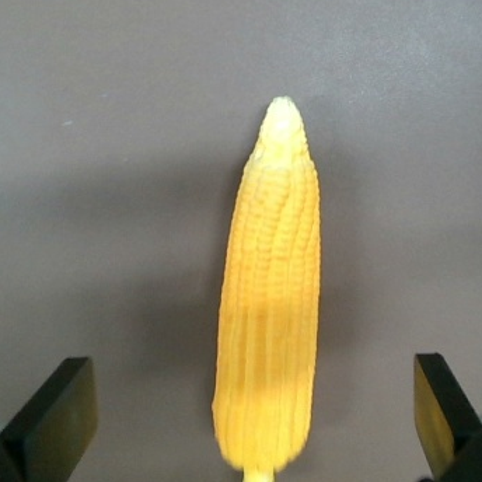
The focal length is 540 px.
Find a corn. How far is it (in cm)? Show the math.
Location: (271, 279)
Opposite edges: (222, 295), (317, 302)
Span in the image = sqrt((317 - 222)^2 + (302 - 295)^2) = 95 px
Actual span ≈ 4.5 cm
Depth = focal length * actual span / span in the image = 540 * 4.5 / 95 = 25.6 cm
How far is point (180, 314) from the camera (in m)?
0.291
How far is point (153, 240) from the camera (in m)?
0.287
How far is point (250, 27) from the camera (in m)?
0.275
